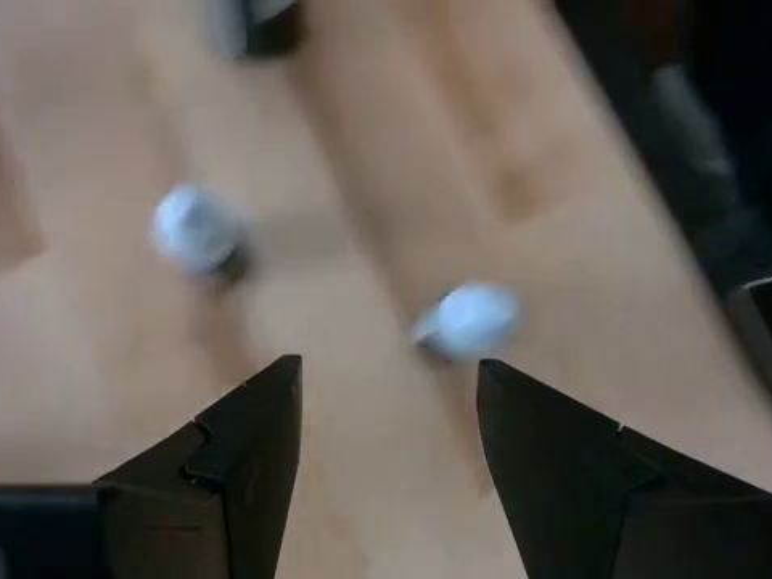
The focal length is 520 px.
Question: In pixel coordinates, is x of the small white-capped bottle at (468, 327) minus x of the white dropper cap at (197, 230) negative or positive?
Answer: Positive

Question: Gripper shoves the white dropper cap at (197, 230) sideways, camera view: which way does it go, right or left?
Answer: Left

